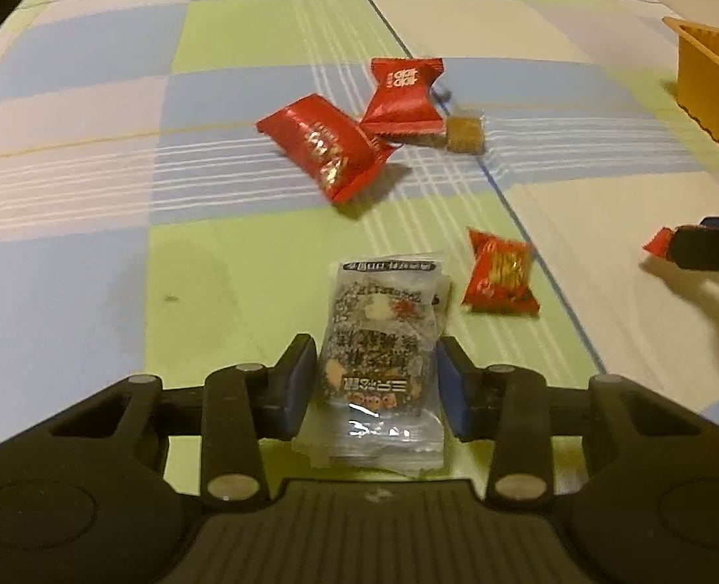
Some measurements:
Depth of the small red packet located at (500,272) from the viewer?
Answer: 19.3 cm
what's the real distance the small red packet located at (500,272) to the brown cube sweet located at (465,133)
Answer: 10.4 cm
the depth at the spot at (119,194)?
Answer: 22.2 cm
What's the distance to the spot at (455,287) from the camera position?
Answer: 20.5 cm
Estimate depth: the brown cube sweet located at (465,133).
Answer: 26.0 cm
